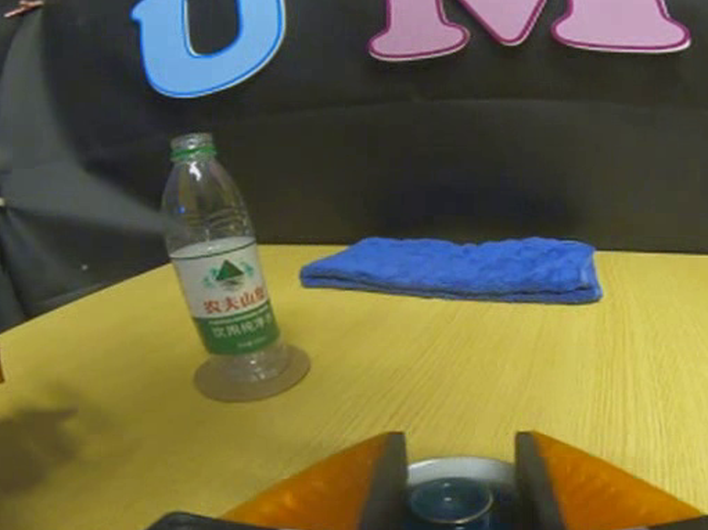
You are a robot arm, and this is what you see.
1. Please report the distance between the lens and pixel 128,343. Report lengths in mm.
461
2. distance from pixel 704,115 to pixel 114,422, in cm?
70.6
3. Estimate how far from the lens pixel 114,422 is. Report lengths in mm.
302
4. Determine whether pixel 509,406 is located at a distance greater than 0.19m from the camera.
Yes
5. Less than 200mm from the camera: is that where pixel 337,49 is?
No
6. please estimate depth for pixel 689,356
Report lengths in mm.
266
